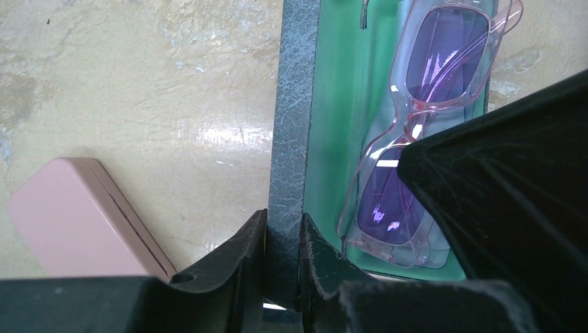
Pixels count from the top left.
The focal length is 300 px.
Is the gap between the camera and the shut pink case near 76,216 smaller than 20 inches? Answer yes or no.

yes

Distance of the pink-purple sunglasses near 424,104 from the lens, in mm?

150 millimetres

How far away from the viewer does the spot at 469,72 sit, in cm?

15.0 centimetres

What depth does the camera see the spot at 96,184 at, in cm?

22.3 centimetres

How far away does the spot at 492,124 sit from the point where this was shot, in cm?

7.3 centimetres

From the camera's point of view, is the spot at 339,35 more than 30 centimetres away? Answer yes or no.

no

